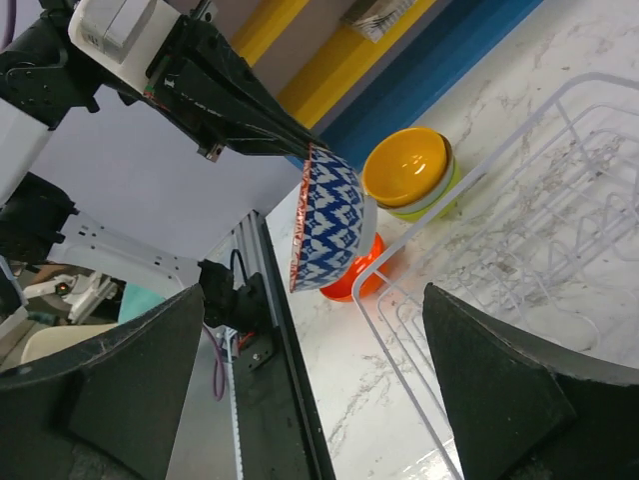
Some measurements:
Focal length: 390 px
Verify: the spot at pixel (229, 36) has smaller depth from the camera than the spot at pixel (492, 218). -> no
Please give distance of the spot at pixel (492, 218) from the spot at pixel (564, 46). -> 10.8 in
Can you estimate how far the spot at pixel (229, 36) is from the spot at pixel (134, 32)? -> 16.5 in
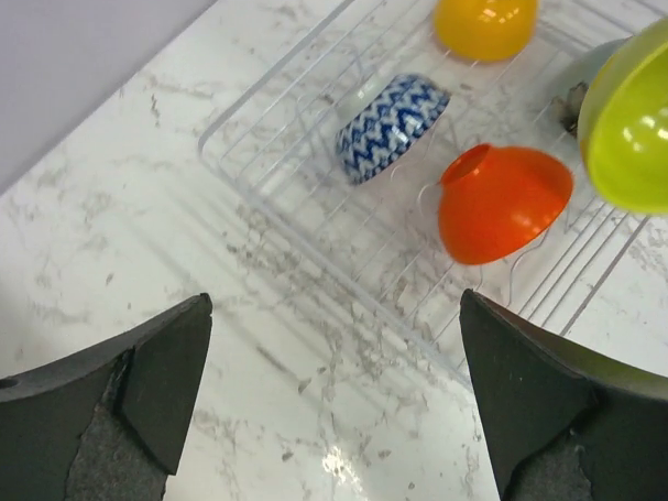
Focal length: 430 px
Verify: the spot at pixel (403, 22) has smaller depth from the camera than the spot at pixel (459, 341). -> no
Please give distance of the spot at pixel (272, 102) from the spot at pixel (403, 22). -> 7.2 in
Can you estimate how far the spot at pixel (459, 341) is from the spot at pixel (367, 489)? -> 6.0 in
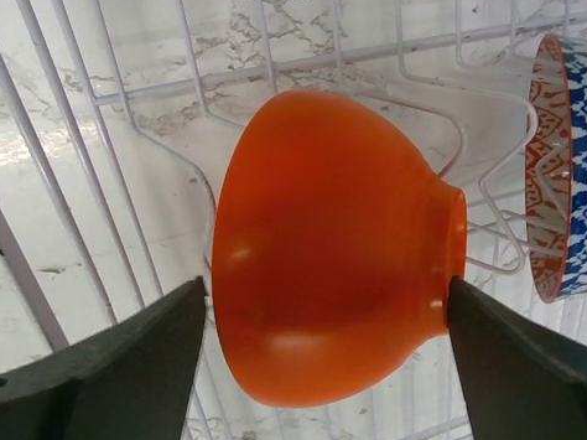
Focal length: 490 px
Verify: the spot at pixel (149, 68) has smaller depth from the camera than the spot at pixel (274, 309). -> no
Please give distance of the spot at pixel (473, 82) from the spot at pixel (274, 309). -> 7.5 in
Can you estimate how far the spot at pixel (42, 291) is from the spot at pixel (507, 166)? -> 10.4 in
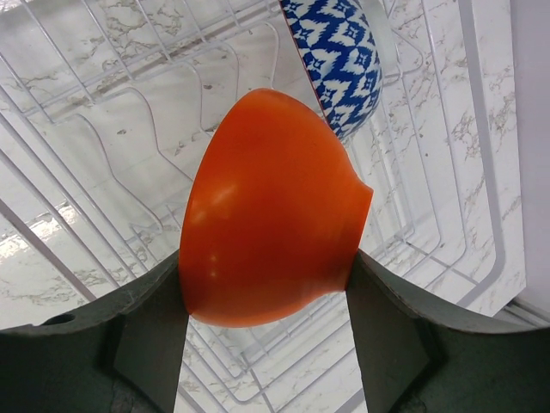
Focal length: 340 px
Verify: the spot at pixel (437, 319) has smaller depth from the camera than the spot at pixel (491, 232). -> yes
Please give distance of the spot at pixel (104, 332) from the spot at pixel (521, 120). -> 22.4 in
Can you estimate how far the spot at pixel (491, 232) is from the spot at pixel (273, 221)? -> 20.6 in
